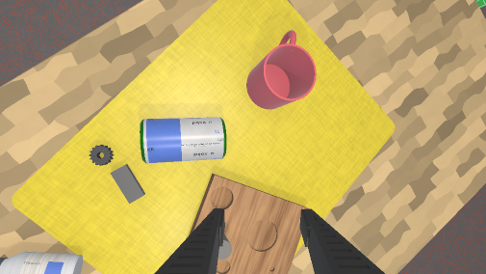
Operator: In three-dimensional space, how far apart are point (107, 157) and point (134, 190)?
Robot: 6 centimeters
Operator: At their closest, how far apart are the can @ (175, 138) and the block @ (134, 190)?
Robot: 3 centimeters
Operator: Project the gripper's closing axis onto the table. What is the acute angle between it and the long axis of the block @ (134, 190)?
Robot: 60 degrees
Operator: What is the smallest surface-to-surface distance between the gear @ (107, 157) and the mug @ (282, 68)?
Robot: 24 centimeters
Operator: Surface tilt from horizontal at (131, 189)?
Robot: 0 degrees
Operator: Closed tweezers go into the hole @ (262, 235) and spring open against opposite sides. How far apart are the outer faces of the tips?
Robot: 5 centimeters
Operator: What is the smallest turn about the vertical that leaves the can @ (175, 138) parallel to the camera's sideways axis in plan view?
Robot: 3 degrees
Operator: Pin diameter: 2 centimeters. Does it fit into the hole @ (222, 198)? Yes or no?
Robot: Yes
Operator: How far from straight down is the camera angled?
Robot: 14 degrees
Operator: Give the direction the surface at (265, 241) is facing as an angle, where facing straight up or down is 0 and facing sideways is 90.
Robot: 1 degree
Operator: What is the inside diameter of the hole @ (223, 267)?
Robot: 2 centimeters
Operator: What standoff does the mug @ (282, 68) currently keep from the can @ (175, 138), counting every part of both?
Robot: 7 centimeters
